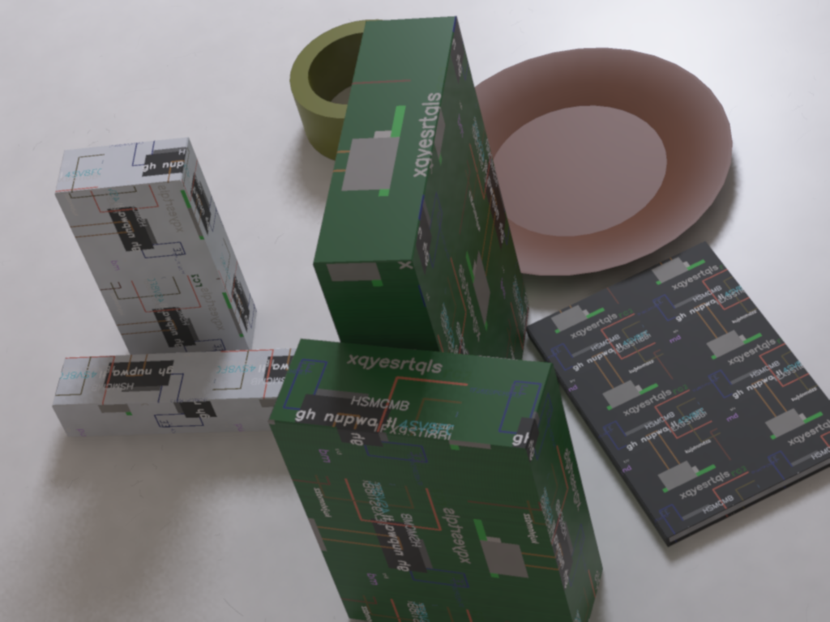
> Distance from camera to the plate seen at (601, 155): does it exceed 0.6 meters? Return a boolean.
true
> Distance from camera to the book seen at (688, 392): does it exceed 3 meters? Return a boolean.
false
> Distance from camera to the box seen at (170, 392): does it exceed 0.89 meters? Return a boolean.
true
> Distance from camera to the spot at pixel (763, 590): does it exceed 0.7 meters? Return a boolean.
true
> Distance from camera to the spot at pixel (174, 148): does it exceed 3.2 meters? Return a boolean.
false
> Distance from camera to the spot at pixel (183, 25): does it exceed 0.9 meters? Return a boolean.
true
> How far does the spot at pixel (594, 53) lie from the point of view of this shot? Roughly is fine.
1.6 meters.
